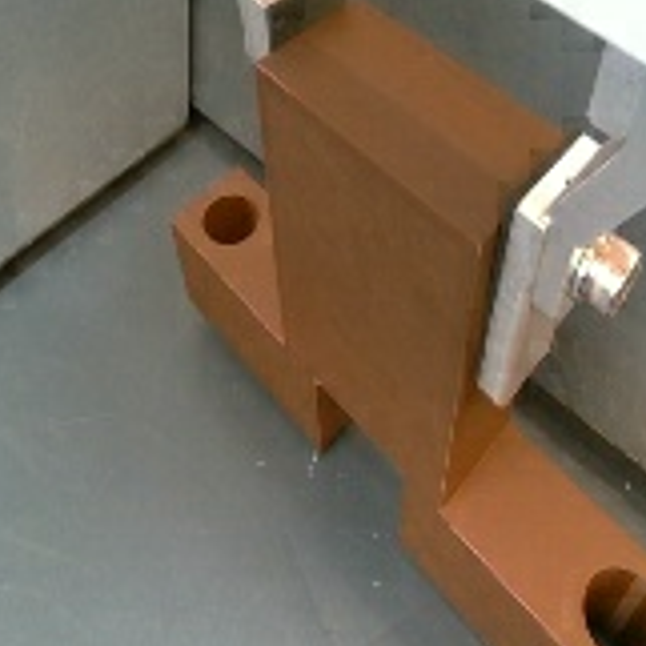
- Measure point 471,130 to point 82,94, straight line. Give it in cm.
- It's about 20.6 centimeters.
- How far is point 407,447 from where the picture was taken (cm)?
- Its depth is about 17.0 centimeters.
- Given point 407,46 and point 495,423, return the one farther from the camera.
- point 495,423
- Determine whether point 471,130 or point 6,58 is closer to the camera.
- Point 471,130 sits closer.
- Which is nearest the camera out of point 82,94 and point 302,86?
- It looks like point 302,86 is nearer.
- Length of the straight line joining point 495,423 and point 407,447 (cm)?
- 2.8 centimeters
